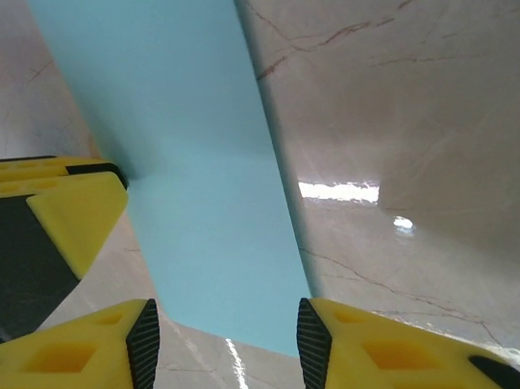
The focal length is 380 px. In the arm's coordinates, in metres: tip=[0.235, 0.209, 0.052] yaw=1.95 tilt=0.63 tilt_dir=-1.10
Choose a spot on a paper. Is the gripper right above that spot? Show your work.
Paper: at (178, 116)
Spot straight below the gripper: (304, 229)
Error right in the picture ~ -0.051 m
Error up in the picture ~ 0.028 m
Picture right, in the arm's axes = (cos(yaw), sin(yaw)) = (cos(1.95), sin(1.95)) = (-0.370, 0.929)
Picture up, in the arm's axes = (-sin(yaw), cos(yaw)) = (-0.929, -0.370)
Move = error right * picture right + error up * picture up = -0.051 * (-0.370, 0.929) + 0.028 * (-0.929, -0.370) = (-0.007, -0.058) m
New position = tip + move = (0.235, 0.209) + (-0.007, -0.058) = (0.228, 0.151) m
Distance to move = sqrt((-0.007)**2 + (-0.058)**2) = 0.058 m
Lined up (within 0.02 m)? 0.058 >= 0.02, so no
